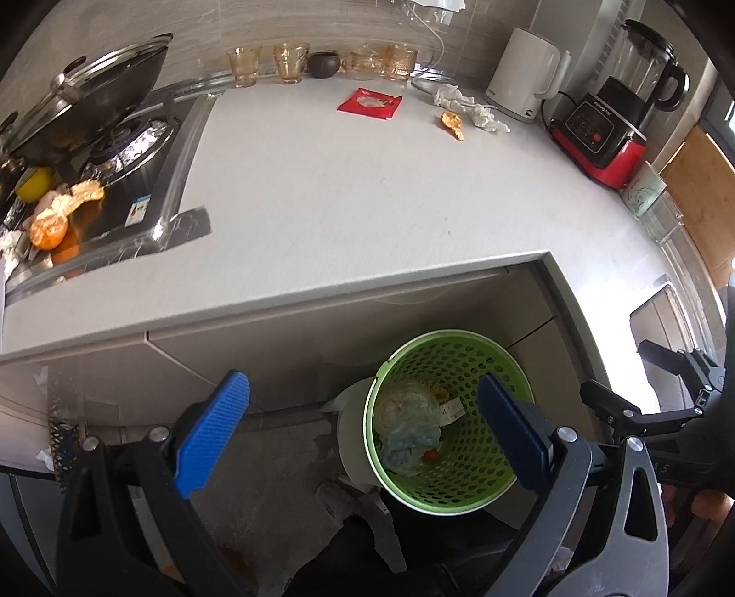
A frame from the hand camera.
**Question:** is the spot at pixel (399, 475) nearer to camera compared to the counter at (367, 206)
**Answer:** no

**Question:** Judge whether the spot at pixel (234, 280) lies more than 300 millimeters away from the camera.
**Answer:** no

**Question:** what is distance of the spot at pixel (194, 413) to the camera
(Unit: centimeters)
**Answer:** 7.5 centimeters, roughly.

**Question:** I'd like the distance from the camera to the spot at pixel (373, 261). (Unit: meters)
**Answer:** 0.251 meters, roughly.

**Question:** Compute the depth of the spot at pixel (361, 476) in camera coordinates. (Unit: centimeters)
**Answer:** The spot at pixel (361, 476) sits about 52.0 centimeters away.

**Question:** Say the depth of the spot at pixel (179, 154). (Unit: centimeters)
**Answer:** The spot at pixel (179, 154) sits about 29.5 centimeters away.

